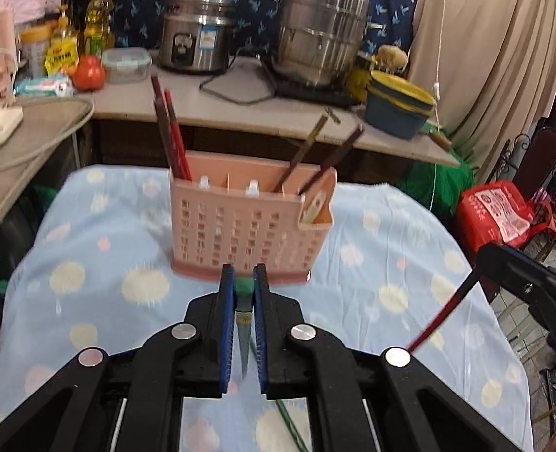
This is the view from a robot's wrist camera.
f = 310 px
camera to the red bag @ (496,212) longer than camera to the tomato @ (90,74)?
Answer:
Yes
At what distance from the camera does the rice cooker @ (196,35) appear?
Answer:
29.6 in
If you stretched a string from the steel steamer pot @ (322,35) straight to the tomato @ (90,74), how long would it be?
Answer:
25.6 in
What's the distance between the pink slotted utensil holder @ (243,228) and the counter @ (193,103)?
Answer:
20.1 in
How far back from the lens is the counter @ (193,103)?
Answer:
27.5 in
